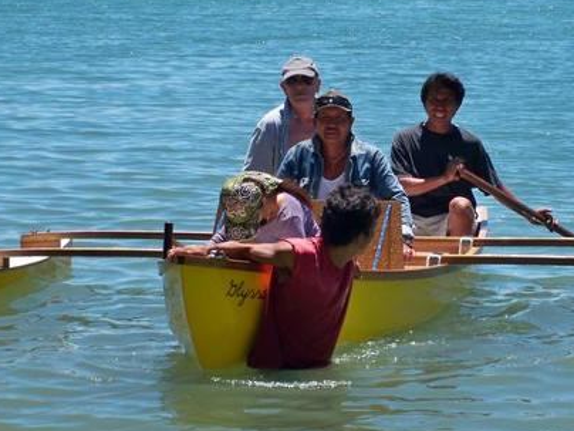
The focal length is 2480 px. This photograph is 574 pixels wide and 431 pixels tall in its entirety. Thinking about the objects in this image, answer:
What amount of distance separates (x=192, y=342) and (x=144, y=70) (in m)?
33.5

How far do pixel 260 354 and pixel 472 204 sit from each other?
14.1 feet

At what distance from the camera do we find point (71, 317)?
49.1 ft

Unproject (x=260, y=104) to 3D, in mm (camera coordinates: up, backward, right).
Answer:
(1635, -36556, -388)

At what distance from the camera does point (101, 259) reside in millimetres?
17749

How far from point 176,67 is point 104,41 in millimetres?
12284

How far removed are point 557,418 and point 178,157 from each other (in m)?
14.8

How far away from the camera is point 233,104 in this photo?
36.1 metres

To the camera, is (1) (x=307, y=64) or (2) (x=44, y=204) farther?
(2) (x=44, y=204)

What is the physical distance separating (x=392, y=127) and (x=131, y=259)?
1415cm

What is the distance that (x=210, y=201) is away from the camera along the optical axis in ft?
73.0

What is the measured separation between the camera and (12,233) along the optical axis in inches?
757

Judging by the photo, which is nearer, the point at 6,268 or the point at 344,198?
the point at 344,198

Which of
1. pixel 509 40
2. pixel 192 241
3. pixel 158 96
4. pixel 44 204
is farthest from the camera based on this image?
pixel 509 40

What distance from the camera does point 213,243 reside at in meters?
11.7

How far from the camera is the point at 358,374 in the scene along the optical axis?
1269 cm

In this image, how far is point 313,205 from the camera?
42.3ft

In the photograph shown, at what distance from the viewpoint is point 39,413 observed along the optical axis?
11.7 metres

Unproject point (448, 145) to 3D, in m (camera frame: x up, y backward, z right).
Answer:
(0.44, -15.69, 1.02)

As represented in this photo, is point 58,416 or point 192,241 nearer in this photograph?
point 58,416

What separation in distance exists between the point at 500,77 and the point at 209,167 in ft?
70.3

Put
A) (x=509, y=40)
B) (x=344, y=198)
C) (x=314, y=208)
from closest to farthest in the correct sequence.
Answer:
(x=344, y=198)
(x=314, y=208)
(x=509, y=40)

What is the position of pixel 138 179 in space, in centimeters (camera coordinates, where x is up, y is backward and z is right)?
(34, -2362, -141)
